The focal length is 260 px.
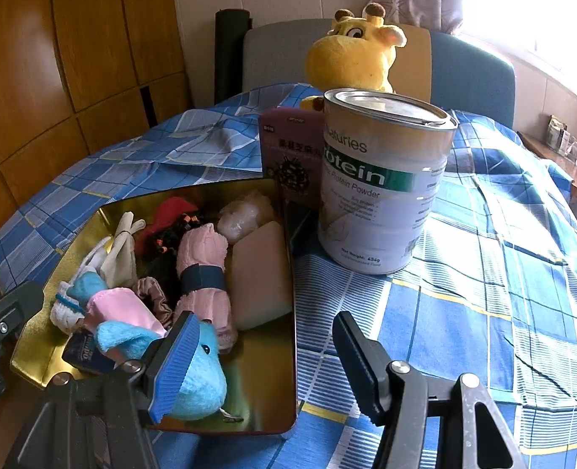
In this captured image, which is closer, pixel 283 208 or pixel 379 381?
pixel 379 381

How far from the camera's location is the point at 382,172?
0.626 feet

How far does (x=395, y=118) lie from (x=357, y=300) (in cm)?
16.5

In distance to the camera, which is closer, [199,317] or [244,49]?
[199,317]

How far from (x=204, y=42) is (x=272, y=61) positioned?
0.576 metres

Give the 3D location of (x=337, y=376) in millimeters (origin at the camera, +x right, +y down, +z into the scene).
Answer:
(40, 109, 177)

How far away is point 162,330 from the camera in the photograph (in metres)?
0.154

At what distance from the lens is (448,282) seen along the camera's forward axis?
0.822 feet

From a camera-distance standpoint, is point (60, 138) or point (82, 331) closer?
point (82, 331)

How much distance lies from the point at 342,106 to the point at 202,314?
196 mm

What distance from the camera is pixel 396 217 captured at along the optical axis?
0.215 meters

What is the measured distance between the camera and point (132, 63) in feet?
2.811

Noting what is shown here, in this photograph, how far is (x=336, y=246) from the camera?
268 millimetres

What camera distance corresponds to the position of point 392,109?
0.188m

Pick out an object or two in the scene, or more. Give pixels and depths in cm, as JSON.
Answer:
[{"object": "smooth matt white foam block", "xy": [263, 276], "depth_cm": 22.0}, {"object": "fuzzy blue plush toy", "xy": [199, 385], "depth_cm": 12.3}]

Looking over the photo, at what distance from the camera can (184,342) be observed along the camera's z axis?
92mm

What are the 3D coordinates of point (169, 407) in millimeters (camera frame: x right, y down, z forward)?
(-39, 59, 66)

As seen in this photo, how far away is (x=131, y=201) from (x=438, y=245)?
422 mm
